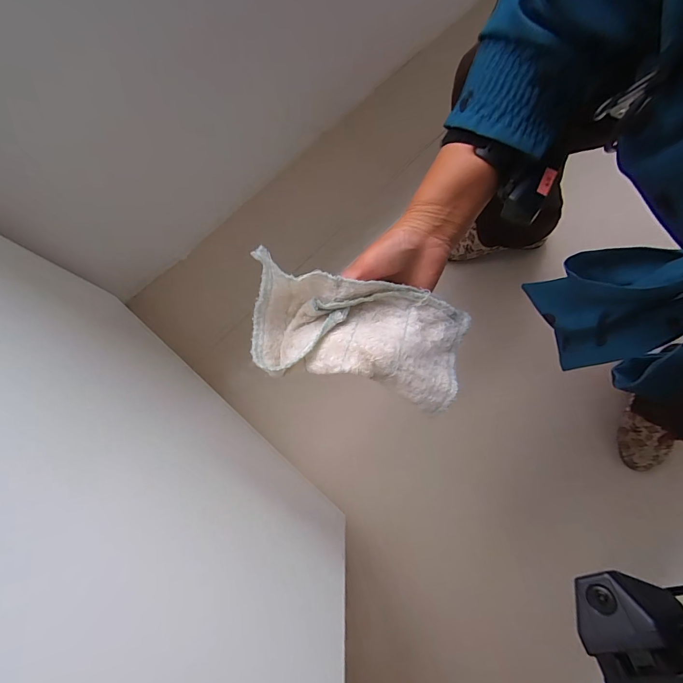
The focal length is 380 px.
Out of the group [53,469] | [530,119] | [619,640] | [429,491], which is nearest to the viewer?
[619,640]

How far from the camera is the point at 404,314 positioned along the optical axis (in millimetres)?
370

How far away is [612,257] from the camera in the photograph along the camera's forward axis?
0.253 metres

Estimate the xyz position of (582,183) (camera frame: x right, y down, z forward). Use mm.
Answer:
(591, -387, 928)

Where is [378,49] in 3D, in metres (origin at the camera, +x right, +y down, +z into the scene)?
(0.066, -0.516, 0.671)

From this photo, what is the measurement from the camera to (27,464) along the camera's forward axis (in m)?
0.450

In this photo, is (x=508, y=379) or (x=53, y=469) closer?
(x=53, y=469)

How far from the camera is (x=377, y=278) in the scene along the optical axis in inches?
13.86

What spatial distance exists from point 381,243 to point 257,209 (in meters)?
0.608

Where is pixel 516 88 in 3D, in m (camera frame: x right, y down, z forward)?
(0.145, -0.210, 0.315)

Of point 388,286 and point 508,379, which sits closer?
point 388,286

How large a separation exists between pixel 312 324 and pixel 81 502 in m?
0.371

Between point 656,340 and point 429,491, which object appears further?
point 429,491

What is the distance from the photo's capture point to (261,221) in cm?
89.4

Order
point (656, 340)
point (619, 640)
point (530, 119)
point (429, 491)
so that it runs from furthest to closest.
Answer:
point (429, 491) → point (530, 119) → point (656, 340) → point (619, 640)

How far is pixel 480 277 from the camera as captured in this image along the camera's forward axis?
790 mm

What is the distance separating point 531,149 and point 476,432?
56.4 cm

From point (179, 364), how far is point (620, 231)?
3.305ft

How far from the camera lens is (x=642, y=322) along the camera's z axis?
0.853ft

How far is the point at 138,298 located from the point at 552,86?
0.766m

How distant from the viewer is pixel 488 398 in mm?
769

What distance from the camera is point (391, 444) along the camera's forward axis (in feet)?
2.470

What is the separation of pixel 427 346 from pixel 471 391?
18.11 inches
